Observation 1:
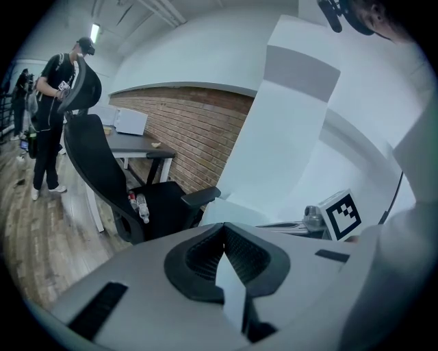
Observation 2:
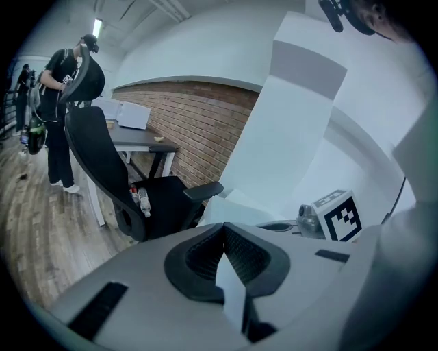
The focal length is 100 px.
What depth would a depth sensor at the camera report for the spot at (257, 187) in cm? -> Approximately 56.0 cm
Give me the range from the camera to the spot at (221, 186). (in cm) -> Approximately 59.2 cm
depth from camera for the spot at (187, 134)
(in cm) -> Approximately 95.2 cm
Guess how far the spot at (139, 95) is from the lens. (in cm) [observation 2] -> Approximately 131.2 cm
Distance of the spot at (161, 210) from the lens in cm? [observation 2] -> Approximately 60.3 cm
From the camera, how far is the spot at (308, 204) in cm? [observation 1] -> Approximately 45.6 cm
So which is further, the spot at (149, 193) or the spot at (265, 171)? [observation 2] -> The spot at (149, 193)
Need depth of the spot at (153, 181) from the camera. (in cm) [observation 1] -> Approximately 116.4 cm
